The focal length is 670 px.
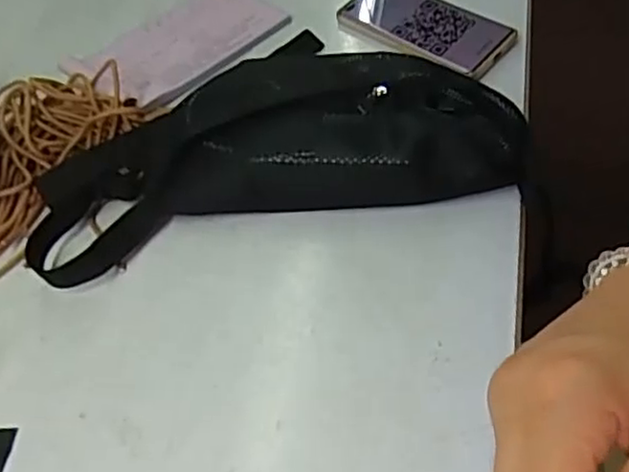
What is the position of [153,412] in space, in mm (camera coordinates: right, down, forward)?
(-99, 111, 444)

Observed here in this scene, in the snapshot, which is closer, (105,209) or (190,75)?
(105,209)

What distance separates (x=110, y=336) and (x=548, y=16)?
1.503m

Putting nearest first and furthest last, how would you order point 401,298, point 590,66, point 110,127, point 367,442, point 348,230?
point 367,442
point 401,298
point 348,230
point 110,127
point 590,66

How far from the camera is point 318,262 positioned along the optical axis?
0.495m

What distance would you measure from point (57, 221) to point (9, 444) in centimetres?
16.2

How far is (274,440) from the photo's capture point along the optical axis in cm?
41.8

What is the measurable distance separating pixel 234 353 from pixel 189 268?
82 millimetres

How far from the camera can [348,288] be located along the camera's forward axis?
0.473m

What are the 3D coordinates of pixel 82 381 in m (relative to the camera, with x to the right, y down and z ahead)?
(-0.149, 0.094, 0.465)

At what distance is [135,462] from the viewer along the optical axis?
0.427 meters

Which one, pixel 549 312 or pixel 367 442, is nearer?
pixel 367 442

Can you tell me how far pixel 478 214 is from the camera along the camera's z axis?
19.16 inches

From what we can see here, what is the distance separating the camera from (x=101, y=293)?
50.6 cm

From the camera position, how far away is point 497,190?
19.18 inches

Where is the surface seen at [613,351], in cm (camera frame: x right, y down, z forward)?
(10.0, 3.9, 21.3)

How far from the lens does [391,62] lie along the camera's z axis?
0.539 meters

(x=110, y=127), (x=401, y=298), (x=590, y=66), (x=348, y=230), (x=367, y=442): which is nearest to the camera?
(x=367, y=442)

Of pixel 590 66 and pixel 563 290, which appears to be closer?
pixel 563 290

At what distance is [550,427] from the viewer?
8.21 inches

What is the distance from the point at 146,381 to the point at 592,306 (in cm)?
30.3

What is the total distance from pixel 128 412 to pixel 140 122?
237 millimetres

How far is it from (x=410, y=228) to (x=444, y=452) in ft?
0.548
